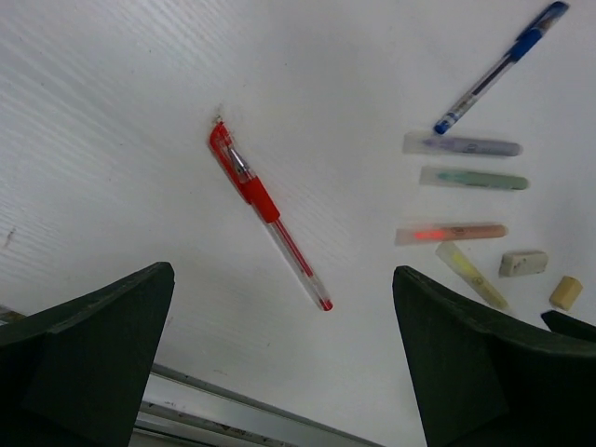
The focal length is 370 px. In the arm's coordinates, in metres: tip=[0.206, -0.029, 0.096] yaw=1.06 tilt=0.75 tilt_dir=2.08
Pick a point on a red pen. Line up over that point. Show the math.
Red pen: pixel (235, 165)
Spot straight below the gripper: (226, 225)
Offset right in the image ≈ 0.005 m
Offset up in the image ≈ 0.036 m
Image right, in the arm's axes = (cos(yaw), sin(yaw)) = (cos(1.06), sin(1.06)) = (0.489, 0.872)
Image up, in the arm's axes = (-sin(yaw), cos(yaw)) = (-0.872, 0.489)
Move = offset right * image right + offset up * image up = 0.005 * (0.489, 0.872) + 0.036 * (-0.872, 0.489) = (-0.029, 0.022) m
New position = tip + move = (0.206, -0.029) + (-0.029, 0.022) = (0.177, -0.007) m
Length of the move = sqrt((-0.029)^2 + 0.022^2) = 0.036 m
Lined up to begin with (within 0.02 m)? 0.036 >= 0.02, so no
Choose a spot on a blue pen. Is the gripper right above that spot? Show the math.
Blue pen: pixel (551, 14)
Spot straight below the gripper: (226, 225)
Offset right in the image ≈ 0.256 m
Offset up in the image ≈ 0.144 m
Image right, in the arm's axes = (cos(yaw), sin(yaw)) = (cos(1.06), sin(1.06)) = (0.489, 0.872)
Image up, in the arm's axes = (-sin(yaw), cos(yaw)) = (-0.872, 0.489)
Move = offset right * image right + offset up * image up = 0.256 * (0.489, 0.872) + 0.144 * (-0.872, 0.489) = (0.000, 0.294) m
New position = tip + move = (0.206, -0.029) + (0.000, 0.294) = (0.206, 0.265) m
Length of the move = sqrt(0.000^2 + 0.294^2) = 0.294 m
Lined up (within 0.02 m)? 0.294 >= 0.02, so no
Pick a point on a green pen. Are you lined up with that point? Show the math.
Green pen: pixel (431, 176)
Spot straight below the gripper: (226, 225)
Offset right in the image ≈ 0.158 m
Offset up in the image ≈ 0.023 m
Image right, in the arm's axes = (cos(yaw), sin(yaw)) = (cos(1.06), sin(1.06)) = (0.489, 0.872)
Image up, in the arm's axes = (-sin(yaw), cos(yaw)) = (-0.872, 0.489)
Move = offset right * image right + offset up * image up = 0.158 * (0.489, 0.872) + 0.023 * (-0.872, 0.489) = (0.057, 0.149) m
New position = tip + move = (0.206, -0.029) + (0.057, 0.149) = (0.263, 0.120) m
Length of the move = sqrt(0.057^2 + 0.149^2) = 0.160 m
Lined up (within 0.02 m)? 0.160 >= 0.02, so no
